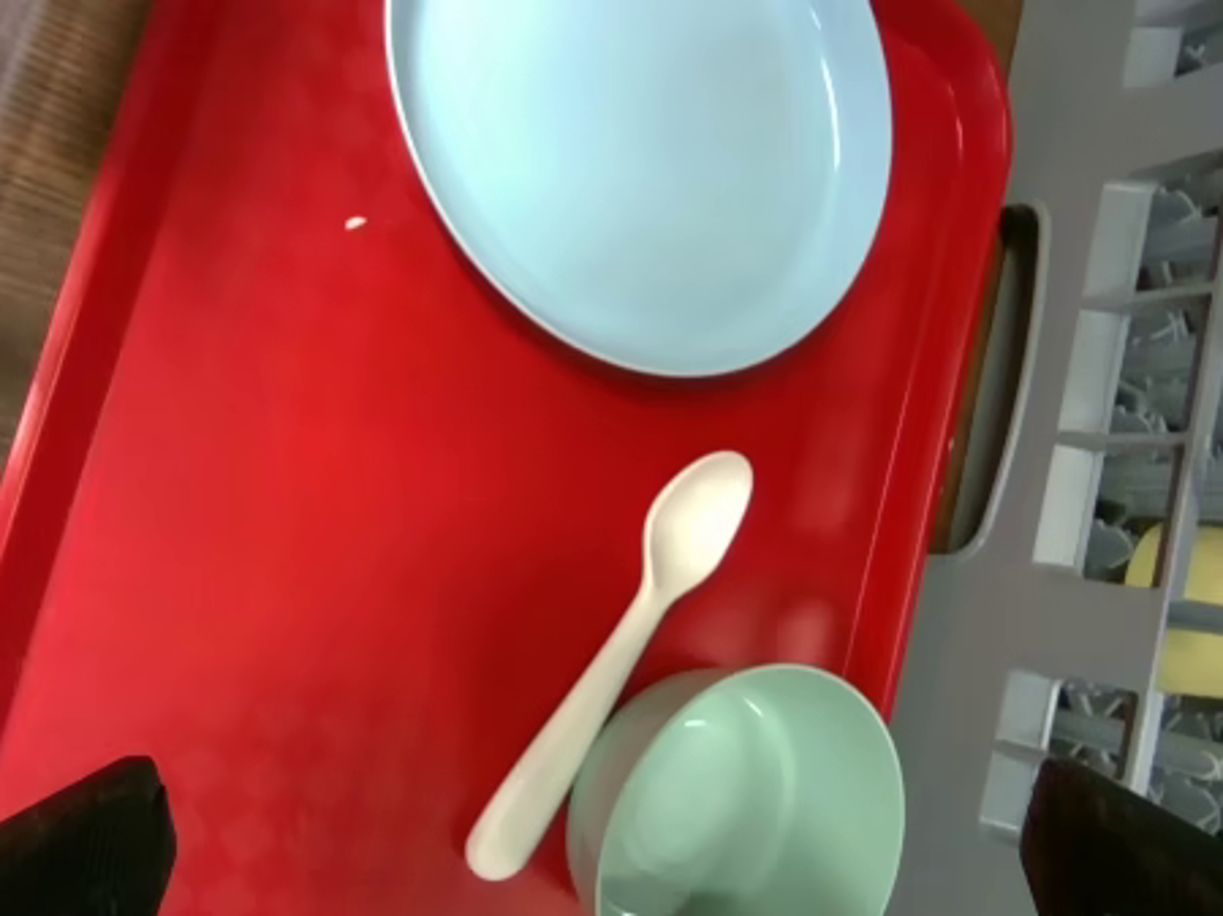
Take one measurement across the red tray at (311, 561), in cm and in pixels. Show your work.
Physical size ≈ 29.8 cm
Edge pixels: (38, 376), (920, 567)
Size in pixels = √((920 - 38)² + (567 - 376)²) = 902 px
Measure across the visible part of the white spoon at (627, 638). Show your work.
Physical size ≈ 15.7 cm
Edge pixels: (494, 878), (731, 453)
Size in pixels = √((731 - 494)² + (878 - 453)²) = 487 px
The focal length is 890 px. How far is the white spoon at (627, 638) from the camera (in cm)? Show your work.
Distance = focal length · physical size / size in pixels = 890 · 15.7 / 487 = 28.7 cm
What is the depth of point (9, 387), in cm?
21.9
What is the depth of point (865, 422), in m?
0.35
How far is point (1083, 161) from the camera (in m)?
0.34
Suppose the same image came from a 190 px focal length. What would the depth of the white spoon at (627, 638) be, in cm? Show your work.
Distance = focal length · physical size / size in pixels = 190 · 15.7 / 487 = 6.1 cm
